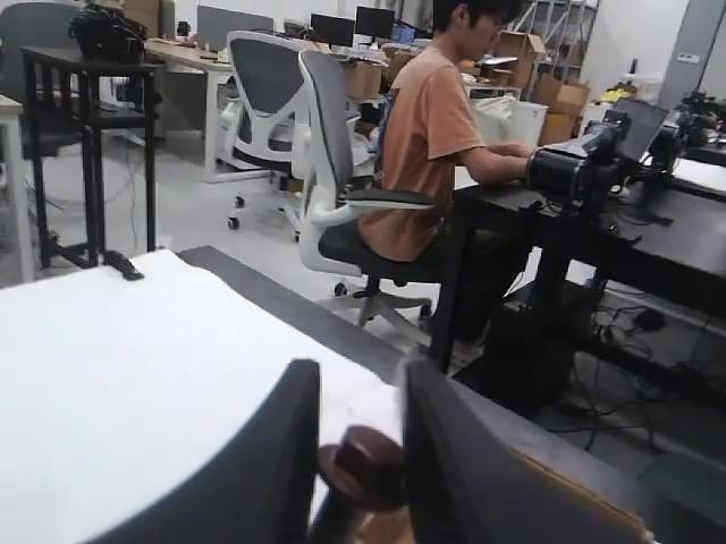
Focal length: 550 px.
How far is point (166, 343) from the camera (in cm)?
60.8
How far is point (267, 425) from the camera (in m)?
0.09
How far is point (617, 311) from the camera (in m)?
2.51
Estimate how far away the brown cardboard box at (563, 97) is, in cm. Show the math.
Actual size ≈ 48.8 cm
Endpoints: (536, 88), (584, 104)
Size in pixels = sqrt((584 - 536)^2 + (104 - 88)^2) = 51 px
Distance from the camera = focal length * actual size / size in pixels = 550 * 48.8 / 51 = 526.3 cm
